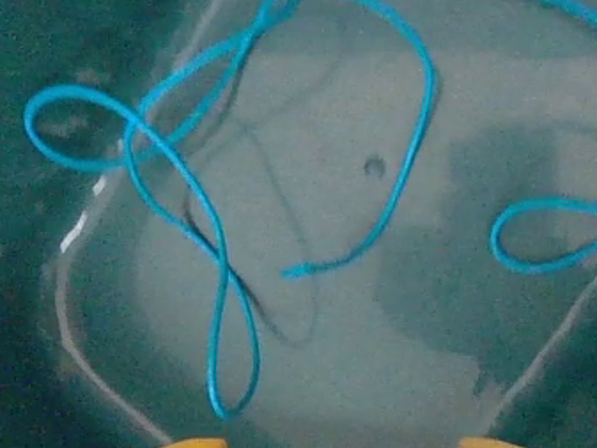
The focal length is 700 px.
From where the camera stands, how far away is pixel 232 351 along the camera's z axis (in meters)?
0.20

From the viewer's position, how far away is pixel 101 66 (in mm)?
185

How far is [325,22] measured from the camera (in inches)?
7.40

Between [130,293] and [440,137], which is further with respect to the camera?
[130,293]

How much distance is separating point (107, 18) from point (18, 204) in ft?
0.18

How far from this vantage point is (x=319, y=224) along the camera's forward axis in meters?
0.19

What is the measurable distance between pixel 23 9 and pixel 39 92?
24 mm

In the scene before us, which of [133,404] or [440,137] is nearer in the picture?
[440,137]

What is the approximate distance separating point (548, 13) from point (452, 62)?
0.087 feet

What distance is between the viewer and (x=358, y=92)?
18.7cm

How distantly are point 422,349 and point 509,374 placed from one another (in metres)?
0.02

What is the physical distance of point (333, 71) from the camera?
0.619ft

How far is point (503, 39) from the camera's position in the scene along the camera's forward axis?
0.575 feet

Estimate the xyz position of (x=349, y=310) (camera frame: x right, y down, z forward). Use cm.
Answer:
(1.4, 2.4, 19.4)

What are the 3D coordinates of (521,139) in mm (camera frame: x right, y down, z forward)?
(58, -22, 176)

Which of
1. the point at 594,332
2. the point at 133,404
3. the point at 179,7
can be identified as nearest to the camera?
the point at 594,332

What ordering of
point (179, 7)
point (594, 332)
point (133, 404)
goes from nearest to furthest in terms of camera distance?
point (594, 332) < point (179, 7) < point (133, 404)

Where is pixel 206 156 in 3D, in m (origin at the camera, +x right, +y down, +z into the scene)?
(-0.026, -0.019, 0.201)

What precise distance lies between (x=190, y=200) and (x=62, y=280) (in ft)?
0.16

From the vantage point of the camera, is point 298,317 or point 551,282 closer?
point 551,282

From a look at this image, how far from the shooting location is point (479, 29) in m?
0.18

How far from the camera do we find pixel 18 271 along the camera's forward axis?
0.20 metres
